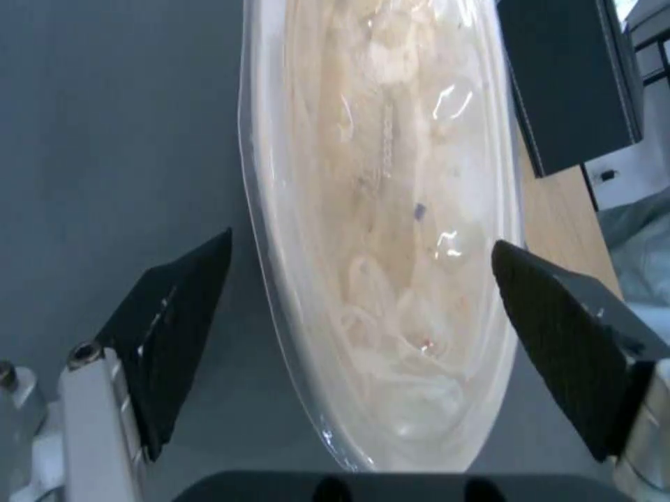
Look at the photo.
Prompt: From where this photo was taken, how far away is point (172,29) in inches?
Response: 5.5

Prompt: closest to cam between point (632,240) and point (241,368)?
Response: point (241,368)

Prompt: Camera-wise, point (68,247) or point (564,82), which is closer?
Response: point (68,247)

